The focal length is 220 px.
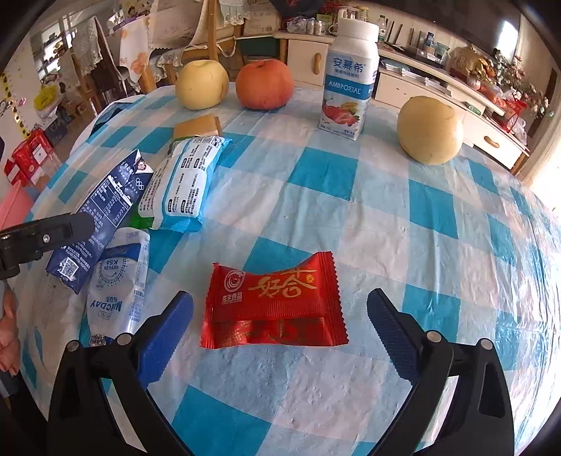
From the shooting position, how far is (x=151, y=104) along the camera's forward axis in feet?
1.015

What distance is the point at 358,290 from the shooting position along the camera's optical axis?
0.430 ft

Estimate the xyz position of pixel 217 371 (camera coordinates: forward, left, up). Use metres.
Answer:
(0.105, 0.038, -0.083)

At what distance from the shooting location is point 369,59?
0.138m

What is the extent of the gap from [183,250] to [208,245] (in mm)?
20

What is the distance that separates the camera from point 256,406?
9.4 centimetres

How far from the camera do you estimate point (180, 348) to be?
0.111 metres

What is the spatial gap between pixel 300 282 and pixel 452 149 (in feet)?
0.682

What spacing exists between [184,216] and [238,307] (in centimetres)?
8.0

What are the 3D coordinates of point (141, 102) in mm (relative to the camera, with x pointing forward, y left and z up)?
(326, 301, 278)

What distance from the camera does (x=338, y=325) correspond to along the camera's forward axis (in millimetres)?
99

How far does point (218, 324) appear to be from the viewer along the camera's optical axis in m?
0.110

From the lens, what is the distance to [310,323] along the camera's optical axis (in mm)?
101

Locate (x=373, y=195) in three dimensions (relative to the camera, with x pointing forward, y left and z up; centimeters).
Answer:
(17.4, -7.9, 3.2)

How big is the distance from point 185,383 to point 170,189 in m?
0.140

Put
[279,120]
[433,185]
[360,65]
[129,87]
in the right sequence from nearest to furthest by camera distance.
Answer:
[360,65], [433,185], [279,120], [129,87]

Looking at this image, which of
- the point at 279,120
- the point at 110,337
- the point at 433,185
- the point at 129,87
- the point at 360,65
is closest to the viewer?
the point at 110,337

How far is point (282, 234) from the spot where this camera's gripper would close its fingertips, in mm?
43

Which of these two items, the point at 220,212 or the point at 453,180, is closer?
the point at 220,212

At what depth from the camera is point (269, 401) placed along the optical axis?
96 mm

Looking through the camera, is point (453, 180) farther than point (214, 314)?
Yes

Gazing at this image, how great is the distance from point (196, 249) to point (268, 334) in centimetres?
8.1

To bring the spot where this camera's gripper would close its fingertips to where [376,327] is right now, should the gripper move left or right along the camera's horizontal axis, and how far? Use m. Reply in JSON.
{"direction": "right", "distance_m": 0.047}

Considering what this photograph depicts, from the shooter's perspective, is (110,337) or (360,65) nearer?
(110,337)

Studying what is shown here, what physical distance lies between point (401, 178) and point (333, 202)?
84 mm

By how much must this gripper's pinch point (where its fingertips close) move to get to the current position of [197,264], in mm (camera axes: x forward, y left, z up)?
(13, 60, 14)

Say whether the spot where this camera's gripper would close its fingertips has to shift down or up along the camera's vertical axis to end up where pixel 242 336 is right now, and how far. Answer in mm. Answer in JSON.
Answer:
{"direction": "down", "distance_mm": 22}
